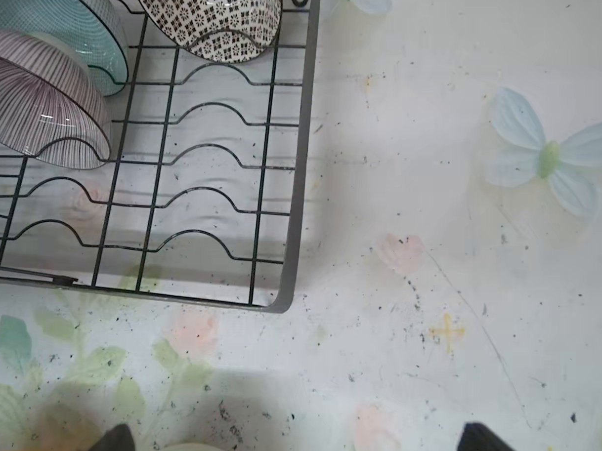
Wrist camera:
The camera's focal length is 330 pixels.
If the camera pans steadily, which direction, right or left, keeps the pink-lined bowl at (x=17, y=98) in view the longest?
left

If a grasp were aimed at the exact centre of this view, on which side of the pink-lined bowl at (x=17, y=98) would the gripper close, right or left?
right

